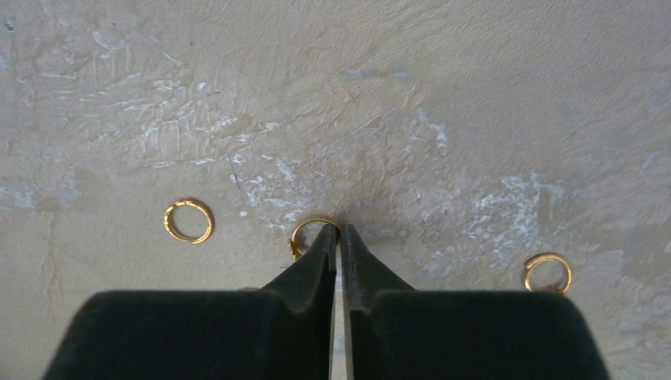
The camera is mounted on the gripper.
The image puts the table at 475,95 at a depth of 13.2 cm.
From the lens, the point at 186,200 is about 14.8 cm away.
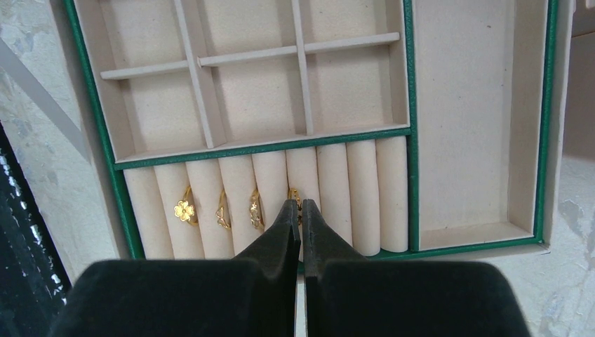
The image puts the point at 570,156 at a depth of 17.5 cm.
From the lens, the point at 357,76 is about 15.5 cm away.
